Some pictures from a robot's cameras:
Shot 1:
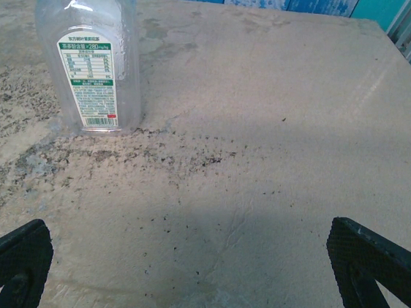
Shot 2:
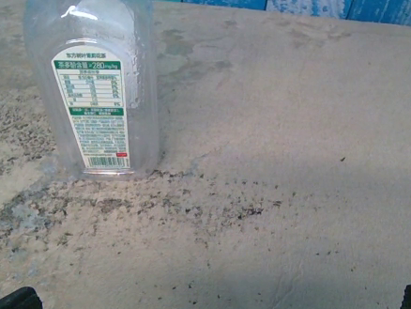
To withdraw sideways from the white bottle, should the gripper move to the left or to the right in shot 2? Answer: Right.
